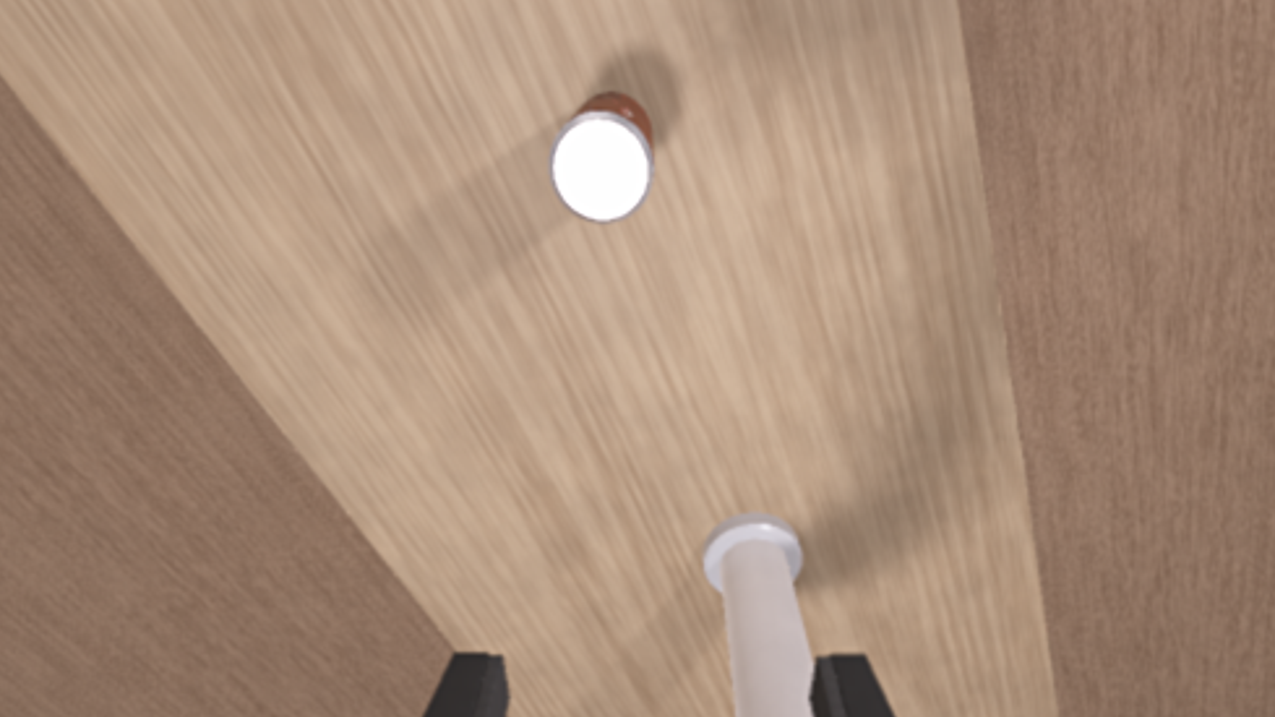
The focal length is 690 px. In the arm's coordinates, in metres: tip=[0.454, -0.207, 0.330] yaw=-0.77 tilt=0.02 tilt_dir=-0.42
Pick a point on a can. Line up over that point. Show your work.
Can: pixel (603, 160)
Going straight down, the gripper lands at: (652, 182)
Offset right in the image: about -0.024 m
Offset up in the image: about 0.034 m
Image right, in the arm's axes = (cos(yaw), sin(yaw)) = (cos(-0.77), sin(-0.77)) = (0.718, -0.696)
Image up, in the arm's axes = (-sin(yaw), cos(yaw)) = (0.696, 0.718)
Move = offset right * image right + offset up * image up = -0.024 * (0.718, -0.696) + 0.034 * (0.696, 0.718) = (0.006, 0.041) m
New position = tip + move = (0.454, -0.207) + (0.006, 0.041) = (0.460, -0.166) m
Distance to move = sqrt(0.006^2 + 0.041^2) = 0.041 m
Lined up to begin with (within 0.02 m)? 0.041 >= 0.02, so no
